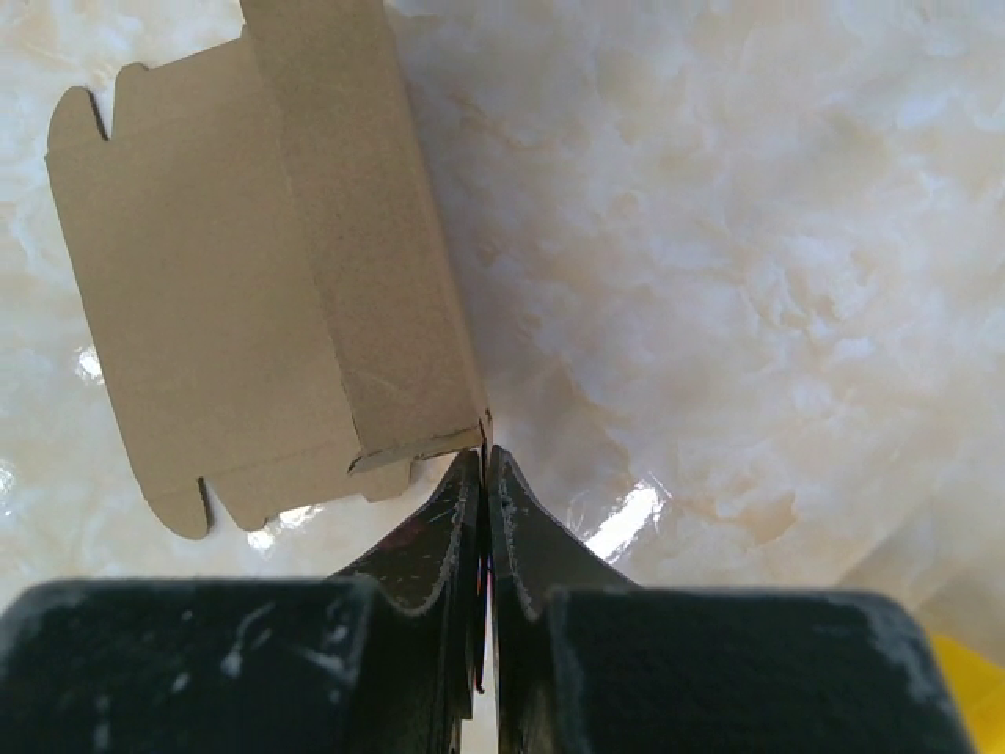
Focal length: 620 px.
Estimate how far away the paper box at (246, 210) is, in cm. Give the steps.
True span: about 16.1 cm
Endpoints: (206, 53), (321, 500)
Apparent span = sqrt((321 - 206)^2 + (500 - 53)^2) = 462 px
Distance = focal length * true span / apparent span = 620 * 16.1 / 462 = 21.6 cm
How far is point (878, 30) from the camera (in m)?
0.205
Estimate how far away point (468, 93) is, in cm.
21.0
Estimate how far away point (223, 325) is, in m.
0.214
